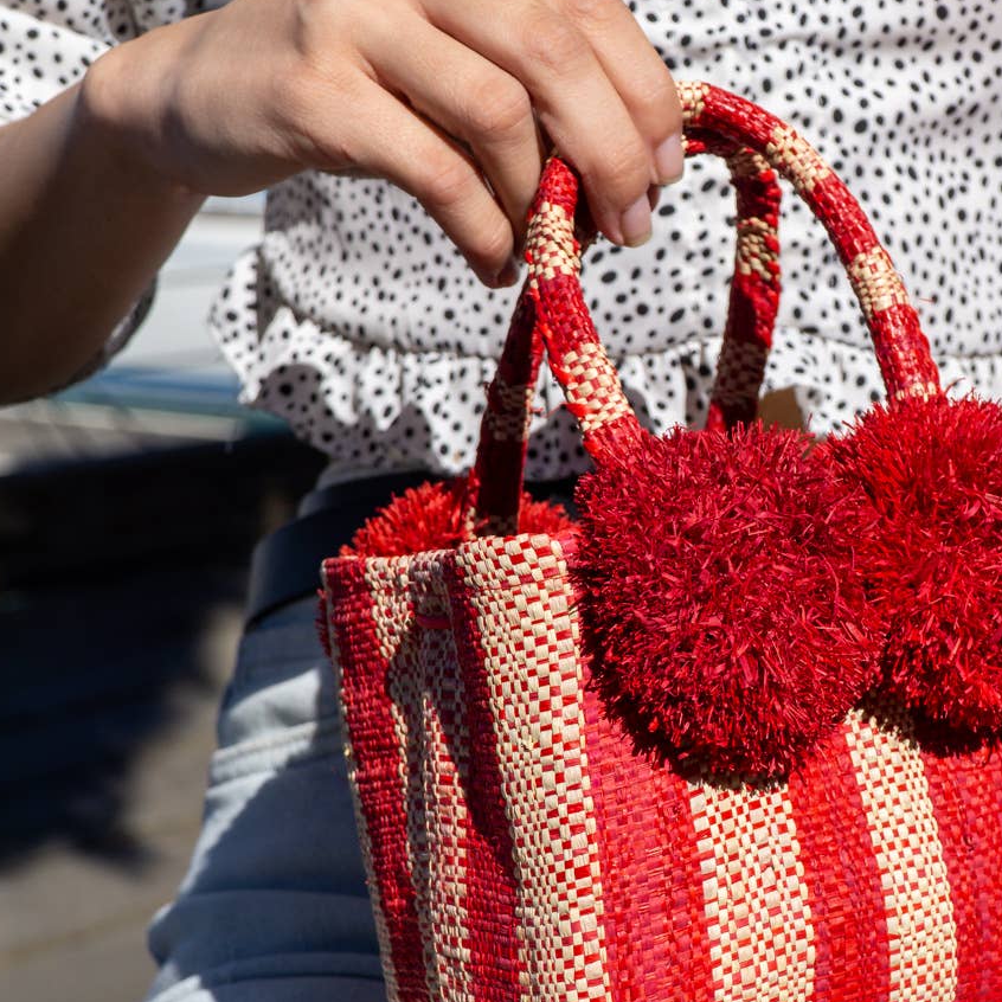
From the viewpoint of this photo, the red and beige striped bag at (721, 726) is seventy-three centimetres away.
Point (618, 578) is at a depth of seventy-three centimetres.
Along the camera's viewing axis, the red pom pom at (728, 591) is seventy-two centimetres out.
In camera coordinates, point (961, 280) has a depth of ninety-seven centimetres.
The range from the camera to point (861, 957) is seventy-seven centimetres.
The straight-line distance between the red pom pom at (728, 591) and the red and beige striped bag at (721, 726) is three centimetres.
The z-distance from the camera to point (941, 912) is seventy-eight centimetres.
